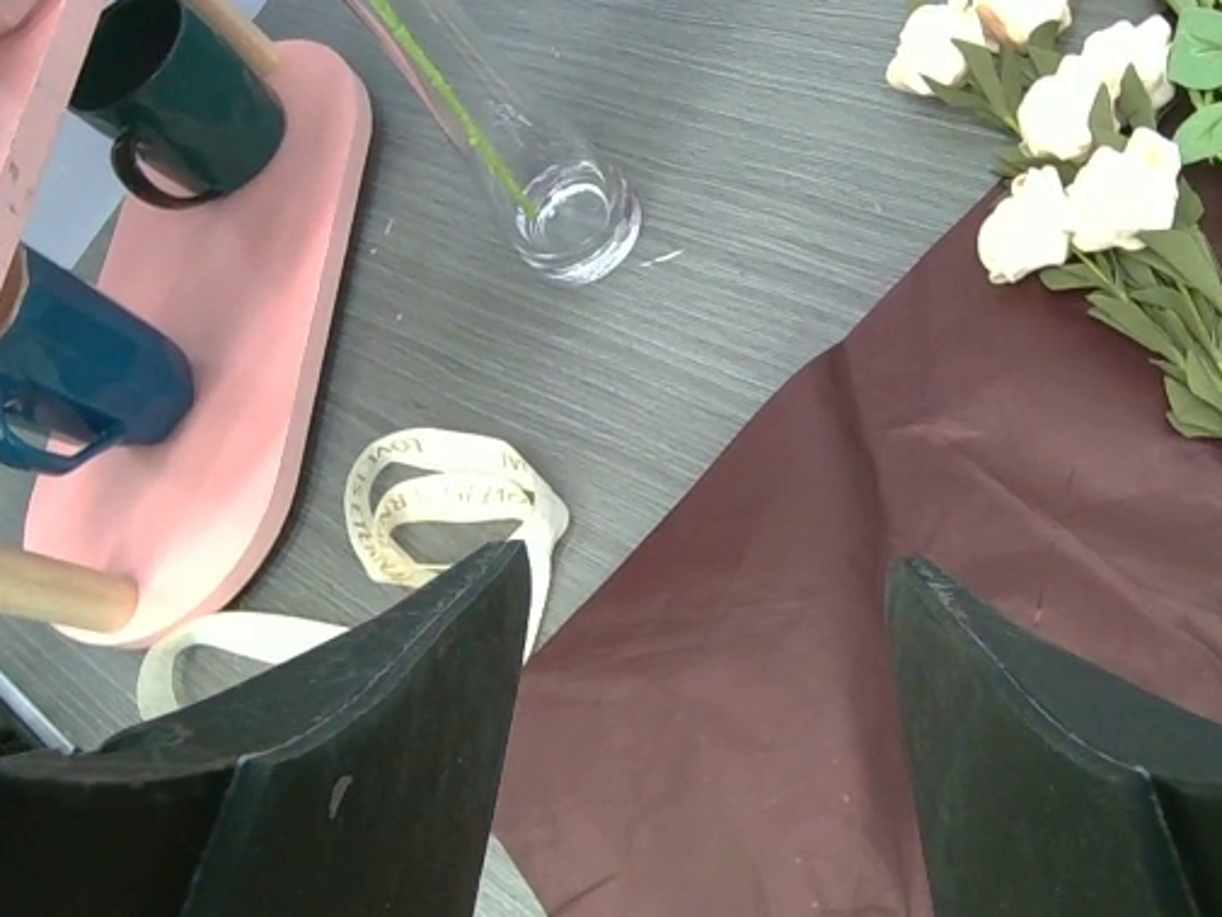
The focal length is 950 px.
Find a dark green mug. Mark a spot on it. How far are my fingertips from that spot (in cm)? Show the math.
Where the fingertips would meet: pixel (702, 575), depth ~ 14.9 cm
Dark green mug: pixel (165, 88), depth ~ 50.2 cm
Ahead = object depth - fingertip depth = 50.2 - 14.9 = 35.3 cm
Right of the fingertips ~ -29.4 cm
Down from the fingertips ~ -21.8 cm
Total distance = sqrt(ahead**2 + right**2 + down**2) = sqrt(35.3**2 + (-29.4)**2 + (-21.8)**2) = 50.8 cm
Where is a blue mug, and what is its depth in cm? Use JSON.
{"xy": [78, 371], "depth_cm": 45.4}
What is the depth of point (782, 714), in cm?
38.5
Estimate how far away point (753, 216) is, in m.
0.480
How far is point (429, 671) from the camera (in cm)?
10.1
